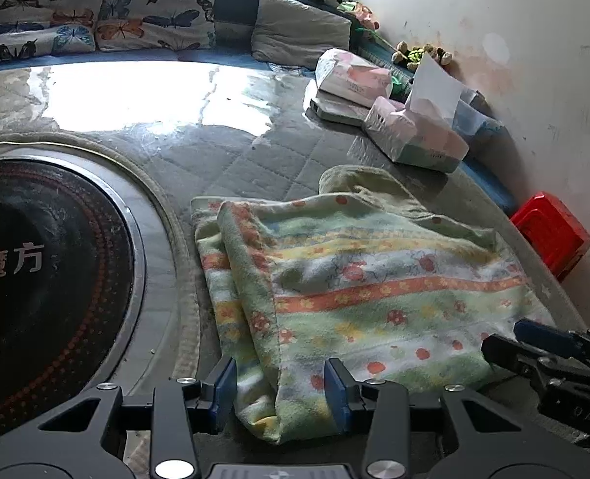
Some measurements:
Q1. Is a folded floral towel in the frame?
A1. Yes

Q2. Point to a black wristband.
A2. I don't see the black wristband anywhere in the frame.

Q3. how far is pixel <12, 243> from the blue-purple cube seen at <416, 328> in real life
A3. I don't see any blue-purple cube in this image.

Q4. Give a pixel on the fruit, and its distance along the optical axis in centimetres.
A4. I can't find the fruit in this picture.

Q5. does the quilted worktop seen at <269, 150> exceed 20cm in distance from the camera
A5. Yes

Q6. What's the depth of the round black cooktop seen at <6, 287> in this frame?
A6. 15.3cm

